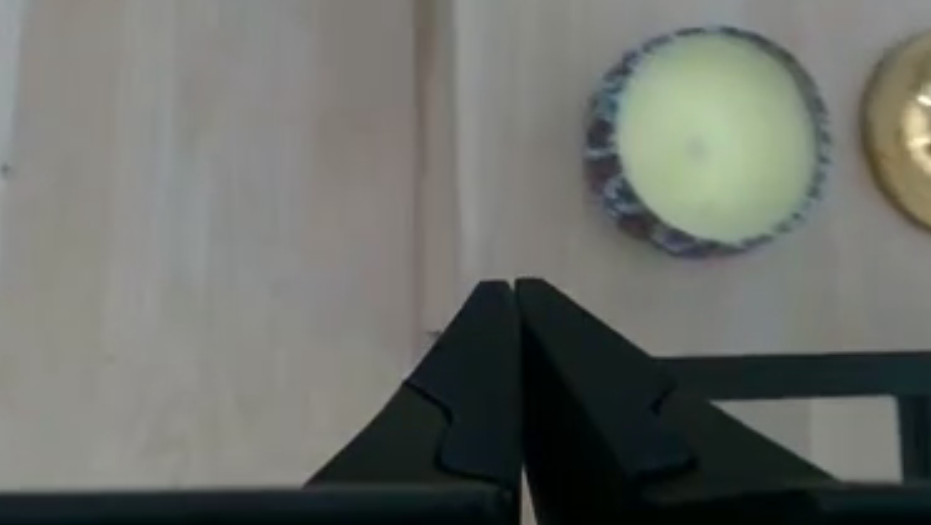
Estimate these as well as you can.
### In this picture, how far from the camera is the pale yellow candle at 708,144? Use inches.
8.3 inches

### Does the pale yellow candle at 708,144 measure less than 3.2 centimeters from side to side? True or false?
false

